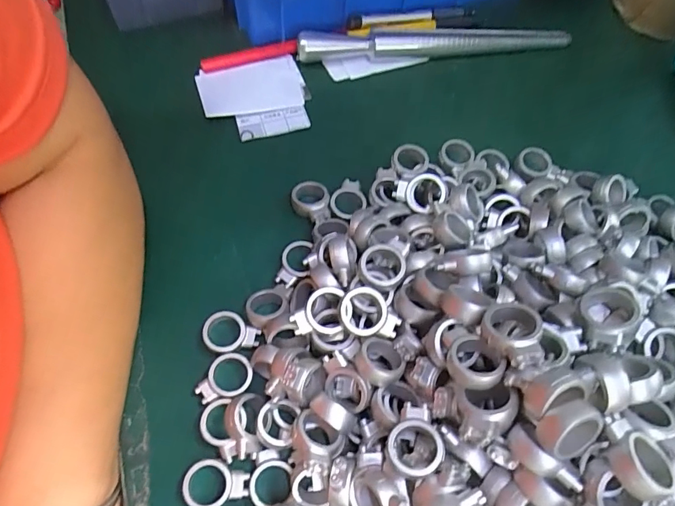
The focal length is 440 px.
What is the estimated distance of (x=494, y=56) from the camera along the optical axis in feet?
1.303

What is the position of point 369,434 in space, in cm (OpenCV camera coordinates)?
(1.7, 9.7, 22.6)

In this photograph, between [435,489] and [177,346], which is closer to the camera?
[435,489]

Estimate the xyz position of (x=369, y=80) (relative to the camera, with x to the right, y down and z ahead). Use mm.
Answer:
(27, -144, 383)

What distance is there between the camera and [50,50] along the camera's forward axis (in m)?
0.204

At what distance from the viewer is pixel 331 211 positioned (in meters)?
0.303

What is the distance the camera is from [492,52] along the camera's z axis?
39.6 centimetres

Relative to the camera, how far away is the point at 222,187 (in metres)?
0.326

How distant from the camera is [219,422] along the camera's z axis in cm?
24.5

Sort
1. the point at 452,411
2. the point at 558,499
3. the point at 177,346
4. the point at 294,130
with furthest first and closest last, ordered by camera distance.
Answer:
the point at 294,130
the point at 177,346
the point at 452,411
the point at 558,499

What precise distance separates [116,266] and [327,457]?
0.498 feet

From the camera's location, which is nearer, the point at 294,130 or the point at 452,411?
the point at 452,411

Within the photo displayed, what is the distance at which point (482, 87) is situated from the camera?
0.400m

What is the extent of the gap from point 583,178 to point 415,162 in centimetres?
12.4

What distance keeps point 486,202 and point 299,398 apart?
18.7 cm

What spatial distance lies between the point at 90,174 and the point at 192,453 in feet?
0.524

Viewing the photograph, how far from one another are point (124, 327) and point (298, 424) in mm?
110

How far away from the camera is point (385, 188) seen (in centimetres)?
31.5

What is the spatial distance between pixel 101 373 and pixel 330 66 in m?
0.293

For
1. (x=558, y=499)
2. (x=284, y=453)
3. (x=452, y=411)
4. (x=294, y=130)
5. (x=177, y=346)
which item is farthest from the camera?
(x=294, y=130)

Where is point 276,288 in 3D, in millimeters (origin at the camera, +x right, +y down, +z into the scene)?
(-39, 24, 279)

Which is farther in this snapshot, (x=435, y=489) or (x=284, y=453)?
(x=284, y=453)

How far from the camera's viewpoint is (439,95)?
15.52 inches
